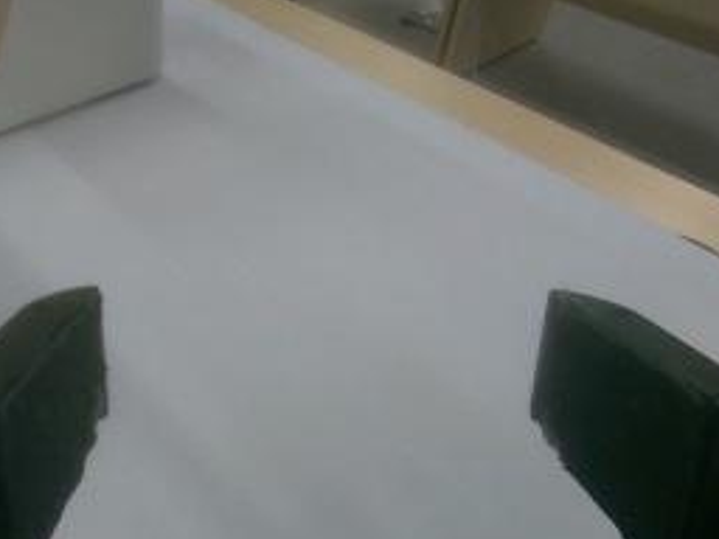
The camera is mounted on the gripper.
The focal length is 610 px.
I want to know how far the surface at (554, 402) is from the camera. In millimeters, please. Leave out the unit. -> 98
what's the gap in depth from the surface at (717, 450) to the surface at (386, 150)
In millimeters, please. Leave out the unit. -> 319
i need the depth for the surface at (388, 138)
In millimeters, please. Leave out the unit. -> 400
